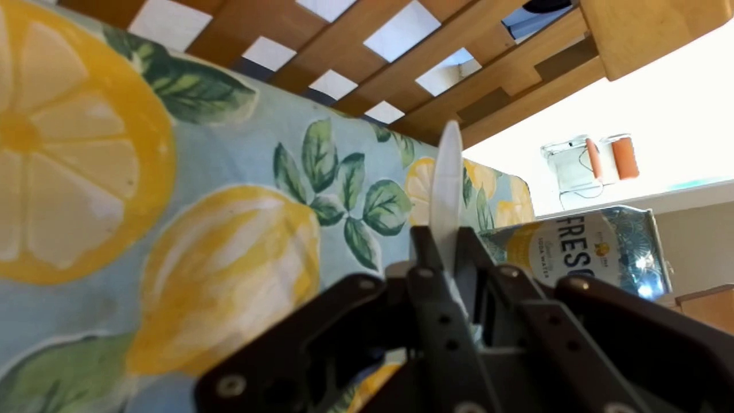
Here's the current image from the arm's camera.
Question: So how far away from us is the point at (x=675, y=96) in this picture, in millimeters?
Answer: 3449 mm

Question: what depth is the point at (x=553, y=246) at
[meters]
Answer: 0.28 m

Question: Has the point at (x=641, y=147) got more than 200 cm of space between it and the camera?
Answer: yes

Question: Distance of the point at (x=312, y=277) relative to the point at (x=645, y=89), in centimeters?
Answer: 426 cm

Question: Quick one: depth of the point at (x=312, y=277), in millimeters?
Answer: 180 mm

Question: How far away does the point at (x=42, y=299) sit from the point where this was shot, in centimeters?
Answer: 10 cm

